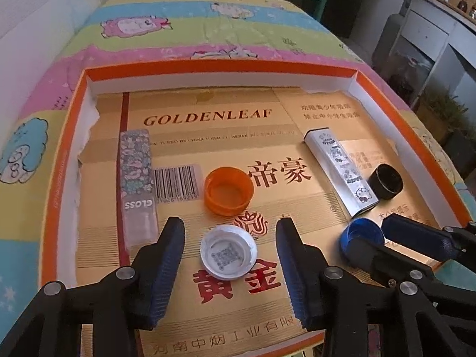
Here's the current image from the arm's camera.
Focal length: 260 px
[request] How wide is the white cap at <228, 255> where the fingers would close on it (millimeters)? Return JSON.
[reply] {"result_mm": 31}
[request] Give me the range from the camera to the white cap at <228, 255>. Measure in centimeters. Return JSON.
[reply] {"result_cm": 13.1}
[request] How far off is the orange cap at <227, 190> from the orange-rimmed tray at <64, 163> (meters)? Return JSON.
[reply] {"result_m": 0.108}
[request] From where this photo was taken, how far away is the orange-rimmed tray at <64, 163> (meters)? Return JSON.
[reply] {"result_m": 0.138}
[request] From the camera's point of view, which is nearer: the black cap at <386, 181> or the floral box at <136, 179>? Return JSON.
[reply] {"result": "floral box"}
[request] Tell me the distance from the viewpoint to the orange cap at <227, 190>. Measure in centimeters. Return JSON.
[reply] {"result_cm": 16.5}
